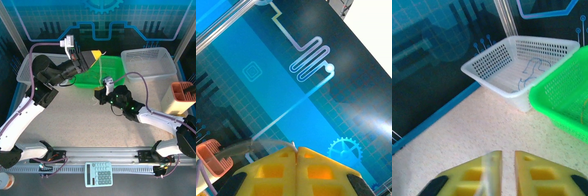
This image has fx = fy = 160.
With respect to the gripper tips, the lateral displacement of the green plastic basket at pixel 558,89 is 130 mm right.
The green plastic basket at pixel 558,89 is at a depth of 402 mm.
